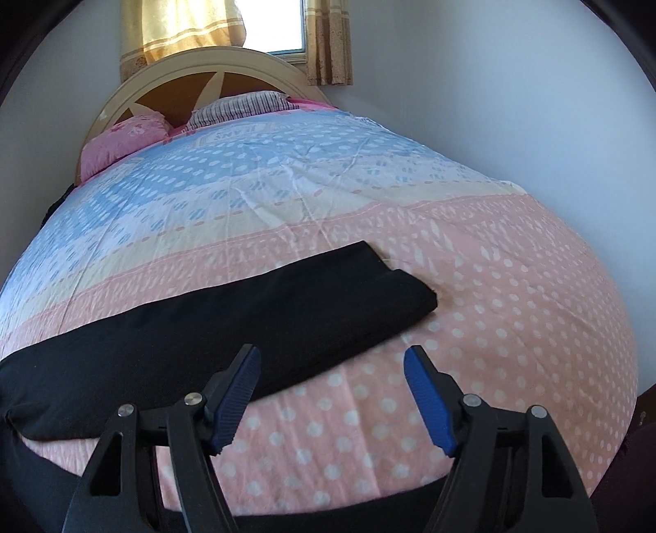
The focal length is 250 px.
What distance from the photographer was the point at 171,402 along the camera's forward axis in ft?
0.473

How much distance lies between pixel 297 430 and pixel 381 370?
68 millimetres

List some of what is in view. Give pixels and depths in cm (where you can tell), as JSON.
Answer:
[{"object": "bright window", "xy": [283, 24]}, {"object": "pants", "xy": [229, 323], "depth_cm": 19.9}, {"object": "bedspread", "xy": [512, 328], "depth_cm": 17.1}]

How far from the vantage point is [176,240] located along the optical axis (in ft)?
1.000

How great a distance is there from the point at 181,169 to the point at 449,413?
0.722 meters

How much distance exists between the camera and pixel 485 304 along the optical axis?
192 mm

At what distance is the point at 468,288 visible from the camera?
0.207 m

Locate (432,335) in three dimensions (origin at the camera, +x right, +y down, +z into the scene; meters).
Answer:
(0.076, 0.040, 0.177)

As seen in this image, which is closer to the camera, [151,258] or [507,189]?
[151,258]

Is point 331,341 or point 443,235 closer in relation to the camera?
point 331,341

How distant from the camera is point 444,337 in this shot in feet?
0.572

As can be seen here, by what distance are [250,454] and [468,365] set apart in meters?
0.159

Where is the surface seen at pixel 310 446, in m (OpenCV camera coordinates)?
(-0.012, 0.099, 0.128)

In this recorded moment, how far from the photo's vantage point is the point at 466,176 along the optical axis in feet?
1.420

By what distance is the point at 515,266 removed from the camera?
0.223 meters

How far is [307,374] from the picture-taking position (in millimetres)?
162

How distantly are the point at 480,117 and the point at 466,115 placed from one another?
0.099 metres

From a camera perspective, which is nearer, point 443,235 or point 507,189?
point 443,235
